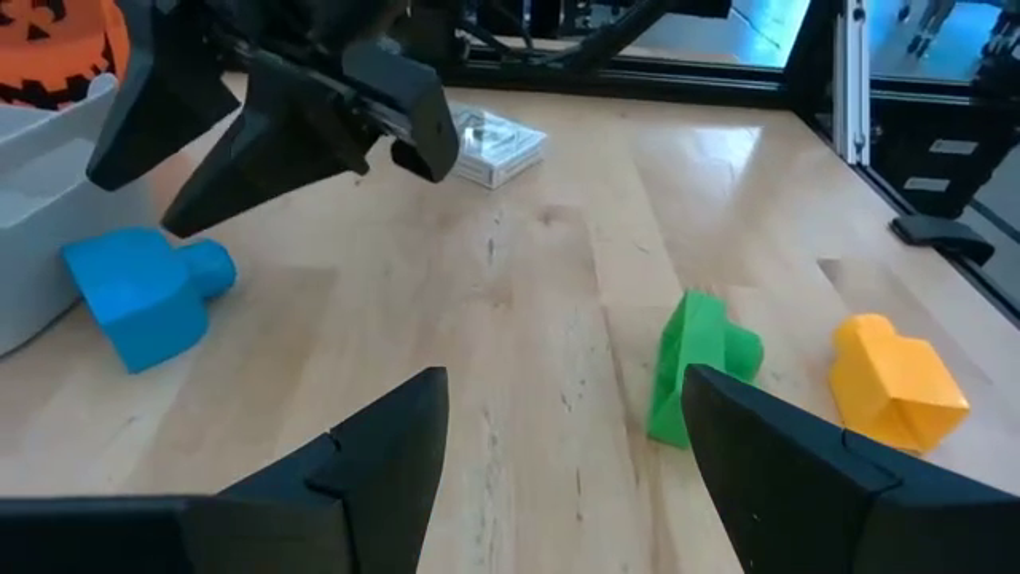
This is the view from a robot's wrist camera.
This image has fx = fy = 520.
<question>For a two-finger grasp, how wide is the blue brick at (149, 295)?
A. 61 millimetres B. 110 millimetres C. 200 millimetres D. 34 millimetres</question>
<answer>A.</answer>
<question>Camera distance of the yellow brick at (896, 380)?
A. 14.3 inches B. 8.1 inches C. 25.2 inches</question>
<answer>B.</answer>
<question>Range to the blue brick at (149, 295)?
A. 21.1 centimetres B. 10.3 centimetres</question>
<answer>A.</answer>
